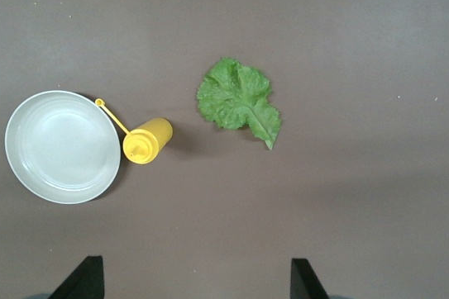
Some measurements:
If the lettuce leaf were mistakenly moved to exactly where the yellow squeeze bottle at (145, 141) is, would it shift to the right or left? -> left
A pointer held at the yellow squeeze bottle at (145, 141) should indicate the lettuce leaf. Which way in the image does it aim horizontally, left or right? -> right
